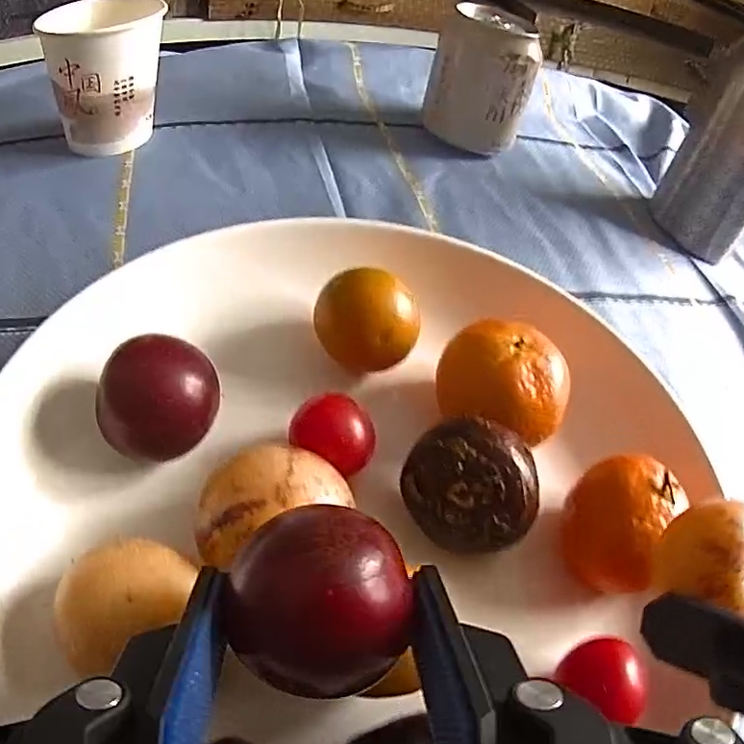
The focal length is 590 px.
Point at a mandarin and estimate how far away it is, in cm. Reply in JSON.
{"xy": [618, 522], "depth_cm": 16.0}
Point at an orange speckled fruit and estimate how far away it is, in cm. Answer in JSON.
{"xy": [715, 560], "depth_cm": 10.7}
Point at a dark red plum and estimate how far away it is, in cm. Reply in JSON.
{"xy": [314, 592], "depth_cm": 10.2}
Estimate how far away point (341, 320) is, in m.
0.196
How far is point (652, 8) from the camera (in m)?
0.861
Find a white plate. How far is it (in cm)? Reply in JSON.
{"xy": [249, 285], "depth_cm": 21.7}
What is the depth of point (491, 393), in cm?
17.9
